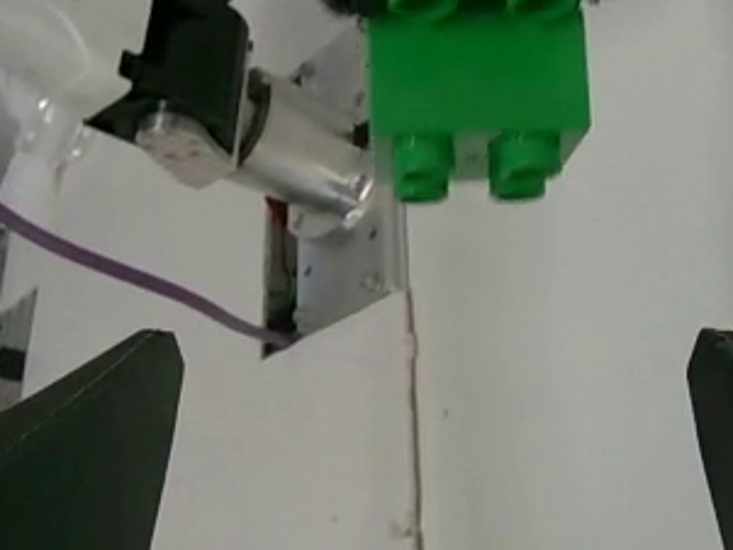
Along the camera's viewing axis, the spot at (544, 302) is 43.8 cm out.
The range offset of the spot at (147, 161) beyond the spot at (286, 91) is 29.7 cm.
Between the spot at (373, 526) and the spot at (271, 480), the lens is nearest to the spot at (373, 526).
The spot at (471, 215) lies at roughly 49.5 cm from the camera.
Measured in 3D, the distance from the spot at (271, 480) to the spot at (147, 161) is 37.0 cm.
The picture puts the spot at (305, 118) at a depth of 53.7 cm.
